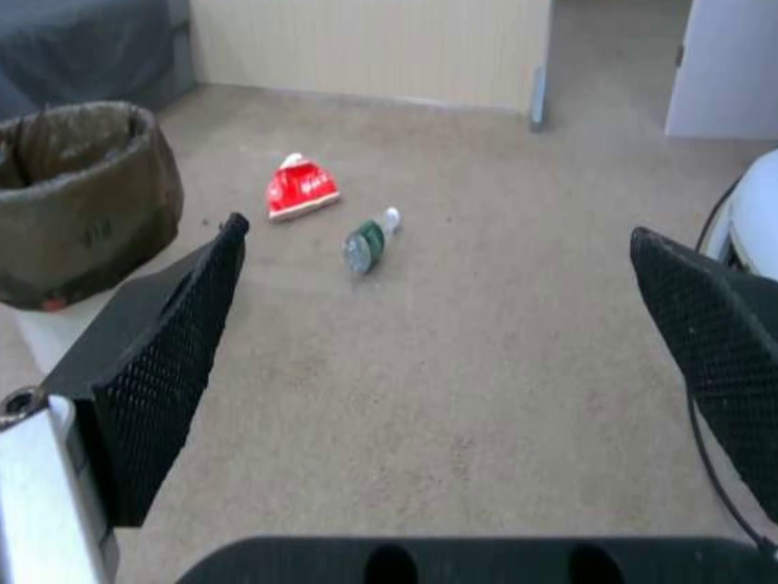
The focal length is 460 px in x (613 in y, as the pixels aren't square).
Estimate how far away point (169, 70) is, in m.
1.48
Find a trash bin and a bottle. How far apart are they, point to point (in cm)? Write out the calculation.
Trash bin: pixel (71, 188), depth ≈ 53.2 cm
Bottle: pixel (363, 248), depth ≈ 82.8 cm
Gap across the image ≈ 32.1 cm
Depth gap = 82.8 − 53.2 = 29.6 cm
Straight-line distance = √(gap across the image² + depth gap²) = √(32.1² + 29.6²) = 43.7 cm
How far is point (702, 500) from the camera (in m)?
0.54
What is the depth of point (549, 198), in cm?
106.5
